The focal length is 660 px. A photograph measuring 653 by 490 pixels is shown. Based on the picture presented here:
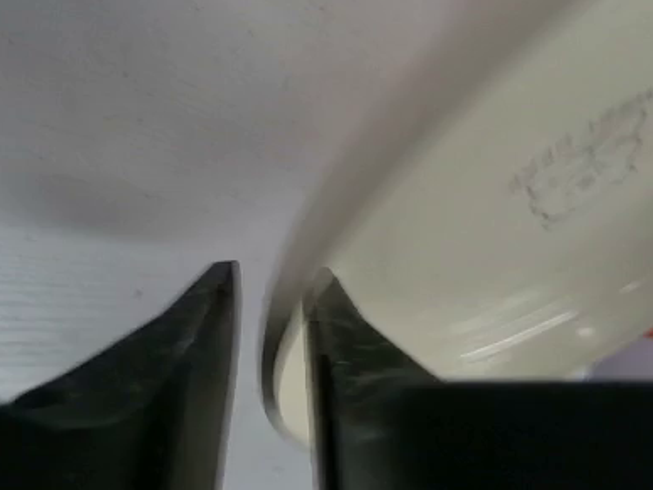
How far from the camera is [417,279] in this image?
185mm

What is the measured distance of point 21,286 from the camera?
227mm

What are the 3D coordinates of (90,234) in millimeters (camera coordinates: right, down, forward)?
(-89, -4, 244)

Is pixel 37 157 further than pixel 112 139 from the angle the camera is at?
No

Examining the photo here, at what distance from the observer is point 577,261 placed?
0.219 meters

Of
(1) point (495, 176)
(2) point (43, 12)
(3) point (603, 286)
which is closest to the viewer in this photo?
(1) point (495, 176)

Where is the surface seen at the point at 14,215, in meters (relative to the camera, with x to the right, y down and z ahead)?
(-0.106, -0.010, 0.219)

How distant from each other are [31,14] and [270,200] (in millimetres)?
140

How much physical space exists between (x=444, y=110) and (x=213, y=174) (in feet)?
0.579

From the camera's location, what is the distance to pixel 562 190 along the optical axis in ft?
0.597

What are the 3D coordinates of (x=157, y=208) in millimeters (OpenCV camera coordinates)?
(-69, -15, 266)

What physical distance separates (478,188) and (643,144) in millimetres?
57

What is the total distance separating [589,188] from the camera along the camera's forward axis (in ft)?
0.619

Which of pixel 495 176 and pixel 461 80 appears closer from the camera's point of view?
pixel 461 80

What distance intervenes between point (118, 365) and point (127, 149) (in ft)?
0.540

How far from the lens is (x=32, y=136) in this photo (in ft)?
0.717

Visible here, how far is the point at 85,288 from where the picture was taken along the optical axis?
0.247 m

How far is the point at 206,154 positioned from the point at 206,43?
4.6 centimetres

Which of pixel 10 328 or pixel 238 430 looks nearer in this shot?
pixel 10 328

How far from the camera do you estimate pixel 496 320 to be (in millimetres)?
226

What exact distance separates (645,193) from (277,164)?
0.539 ft

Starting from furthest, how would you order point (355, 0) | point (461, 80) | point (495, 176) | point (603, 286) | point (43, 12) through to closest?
point (355, 0)
point (603, 286)
point (43, 12)
point (495, 176)
point (461, 80)

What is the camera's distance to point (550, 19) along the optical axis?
11.6cm
